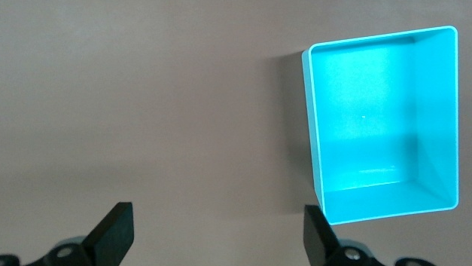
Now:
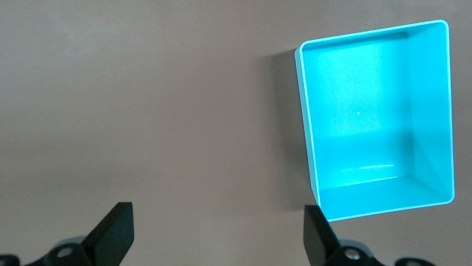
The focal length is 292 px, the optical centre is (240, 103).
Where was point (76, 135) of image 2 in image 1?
[79, 132]
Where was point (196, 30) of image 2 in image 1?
[204, 30]
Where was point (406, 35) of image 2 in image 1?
[414, 40]
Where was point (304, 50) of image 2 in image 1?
[313, 52]
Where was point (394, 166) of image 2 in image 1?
[397, 170]
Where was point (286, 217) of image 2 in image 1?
[289, 219]
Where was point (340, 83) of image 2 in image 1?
[347, 86]
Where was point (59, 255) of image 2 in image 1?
on the gripper
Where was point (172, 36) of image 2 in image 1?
[179, 35]
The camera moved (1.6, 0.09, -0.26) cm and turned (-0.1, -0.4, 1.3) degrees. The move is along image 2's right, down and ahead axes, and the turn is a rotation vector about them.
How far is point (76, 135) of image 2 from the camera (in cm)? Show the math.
Same point in image 1: (79, 132)
Lens distortion: small
Without the rotation = (79, 132) rotated by (0.1, 0.4, -1.3) degrees = (82, 135)
Shift in x = 82 - 76 = 6 px, too small to triangulate
Estimated depth: about 59.4 cm
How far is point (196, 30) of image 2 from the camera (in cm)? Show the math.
Same point in image 1: (204, 30)
Lens distortion: small
Without the rotation = (204, 30) rotated by (0.1, 0.4, -1.3) degrees = (204, 30)
Shift in x = 204 - 196 = 8 px, too small to triangulate
Estimated depth: about 56.1 cm
